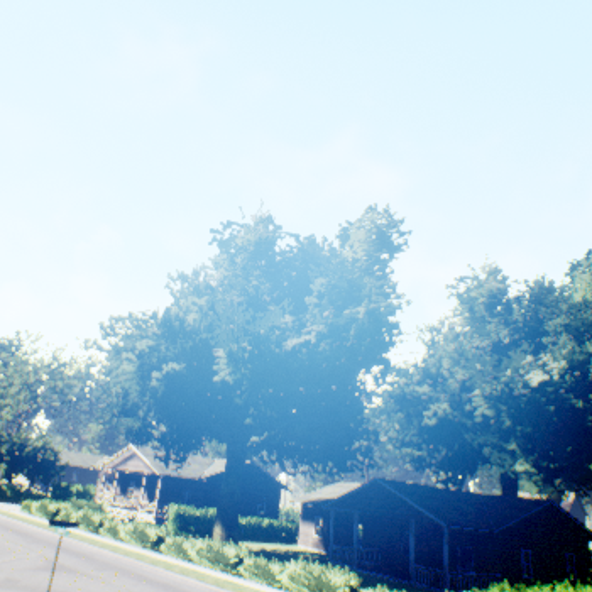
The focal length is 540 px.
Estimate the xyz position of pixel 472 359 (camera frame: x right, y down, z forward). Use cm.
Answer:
(1381, 491, 4522)

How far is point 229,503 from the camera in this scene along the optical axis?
124 feet

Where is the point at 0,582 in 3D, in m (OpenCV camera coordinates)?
(-10.72, 10.31, 19.76)

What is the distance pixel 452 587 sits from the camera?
33437mm

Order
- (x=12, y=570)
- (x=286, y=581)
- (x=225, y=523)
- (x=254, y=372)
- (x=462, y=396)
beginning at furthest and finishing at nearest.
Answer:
(x=462, y=396), (x=225, y=523), (x=254, y=372), (x=286, y=581), (x=12, y=570)

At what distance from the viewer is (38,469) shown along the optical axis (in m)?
61.0

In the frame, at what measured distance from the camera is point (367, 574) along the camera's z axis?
124ft

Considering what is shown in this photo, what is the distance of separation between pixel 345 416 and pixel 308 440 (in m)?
3.01

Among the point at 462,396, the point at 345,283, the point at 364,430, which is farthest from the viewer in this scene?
the point at 462,396

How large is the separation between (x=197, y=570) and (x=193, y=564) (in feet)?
7.89

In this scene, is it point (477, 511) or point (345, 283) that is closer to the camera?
point (345, 283)

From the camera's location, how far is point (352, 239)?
3471 centimetres

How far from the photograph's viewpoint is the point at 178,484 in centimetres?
5488

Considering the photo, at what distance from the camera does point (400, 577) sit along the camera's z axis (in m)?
37.4

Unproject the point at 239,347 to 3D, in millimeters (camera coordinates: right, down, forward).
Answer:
(-3241, 2807, 30076)

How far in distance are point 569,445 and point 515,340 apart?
12.1m

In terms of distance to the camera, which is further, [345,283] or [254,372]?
[345,283]

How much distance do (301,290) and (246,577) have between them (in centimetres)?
1728

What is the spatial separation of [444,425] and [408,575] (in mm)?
15092

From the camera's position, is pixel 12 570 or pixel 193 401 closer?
pixel 12 570

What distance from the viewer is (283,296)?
39.0 meters

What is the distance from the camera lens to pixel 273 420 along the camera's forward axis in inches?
1398

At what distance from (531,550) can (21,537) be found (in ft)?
105
